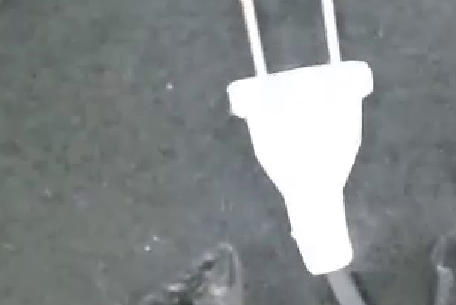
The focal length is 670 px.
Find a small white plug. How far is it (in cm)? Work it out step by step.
Position in the image: (300, 112)
Edges: (254, 150), (361, 100)
Size in the image = √((361 − 254)² + (150 − 100)²) = 118 px
Real size ≈ 2.1 cm
Depth = focal length × real size / size in the image = 670 × 2.1 / 118 = 11.9 cm
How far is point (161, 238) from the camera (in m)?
0.13
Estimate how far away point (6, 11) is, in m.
0.11
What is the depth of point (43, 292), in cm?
13.0
